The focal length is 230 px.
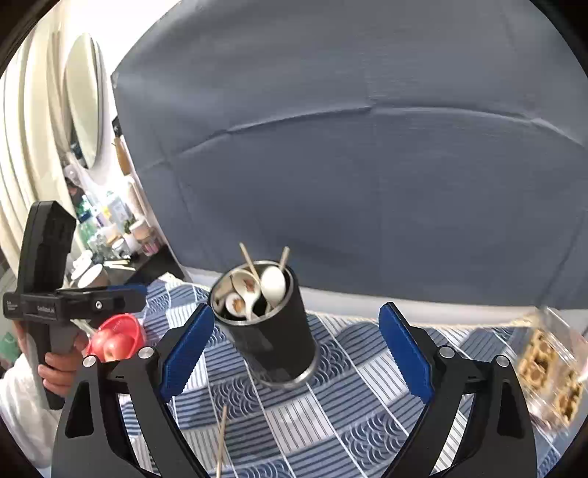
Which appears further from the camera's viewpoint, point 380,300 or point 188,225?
point 188,225

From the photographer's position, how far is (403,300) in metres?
0.349

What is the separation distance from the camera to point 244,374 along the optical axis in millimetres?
309

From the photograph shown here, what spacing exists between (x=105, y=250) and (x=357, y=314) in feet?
2.806

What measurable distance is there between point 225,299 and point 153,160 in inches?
14.85

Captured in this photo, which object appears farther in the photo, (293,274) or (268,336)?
(293,274)

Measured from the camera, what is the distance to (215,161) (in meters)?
0.344

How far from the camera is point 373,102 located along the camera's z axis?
0.203m

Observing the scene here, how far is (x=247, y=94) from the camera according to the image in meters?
0.256

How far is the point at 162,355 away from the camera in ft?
0.222

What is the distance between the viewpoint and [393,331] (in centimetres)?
9.0

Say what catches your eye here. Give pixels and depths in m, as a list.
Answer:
- black metal utensil cup [272, 331]: 0.215 m
- blue-and-white checked cloth [368, 371]: 0.274 m

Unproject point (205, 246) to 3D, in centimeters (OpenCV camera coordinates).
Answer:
(-20.6, 0.5, 50.6)

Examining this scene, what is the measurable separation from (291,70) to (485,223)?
1.017 feet

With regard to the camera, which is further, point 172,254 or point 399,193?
point 172,254

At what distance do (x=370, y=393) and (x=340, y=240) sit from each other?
229mm

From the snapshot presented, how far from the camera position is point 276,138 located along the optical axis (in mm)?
279

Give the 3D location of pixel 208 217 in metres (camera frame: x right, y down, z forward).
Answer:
(-0.172, -0.054, 0.439)
